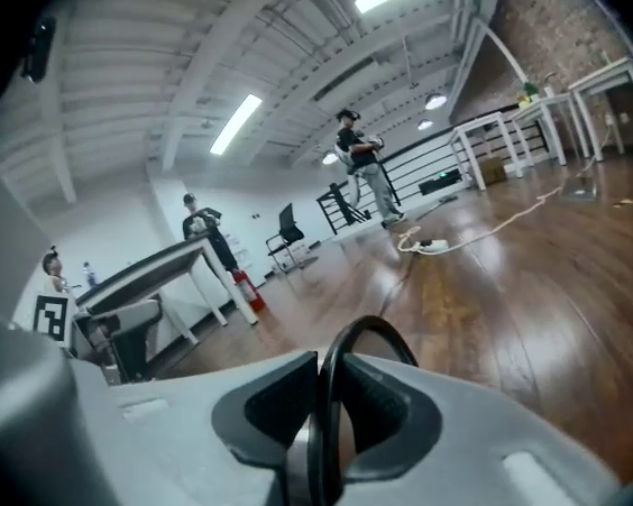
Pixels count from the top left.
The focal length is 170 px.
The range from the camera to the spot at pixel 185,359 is 1.14 m.
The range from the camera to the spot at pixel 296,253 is 4.02 m.
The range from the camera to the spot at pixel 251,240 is 3.42 m.
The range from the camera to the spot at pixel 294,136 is 4.10 m.
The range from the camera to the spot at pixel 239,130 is 2.92 m.
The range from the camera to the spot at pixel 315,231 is 5.14 m.
